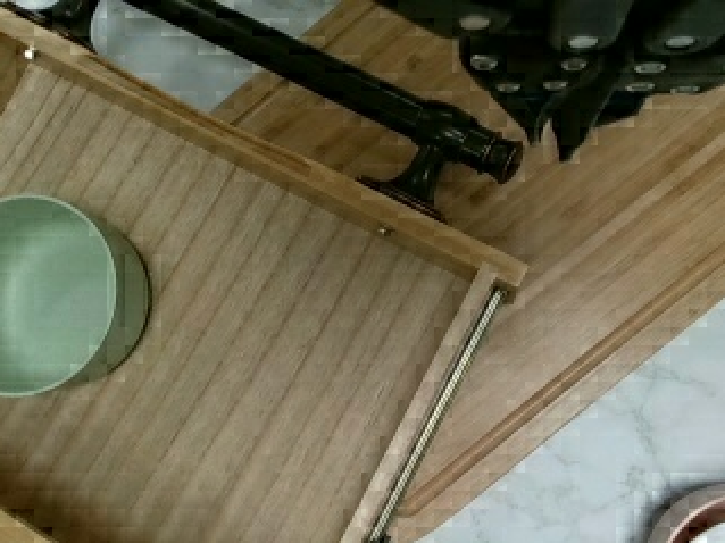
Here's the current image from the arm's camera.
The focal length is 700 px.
At what distance from the camera does the spot at pixel (694, 128) appear (m)?
0.415 m.
From where this photo was taken, how far away is the spot at pixel (594, 251) (m)?
0.418 m.
What is the distance between the camera and the spot at pixel (146, 117) (m)?
0.446 m.
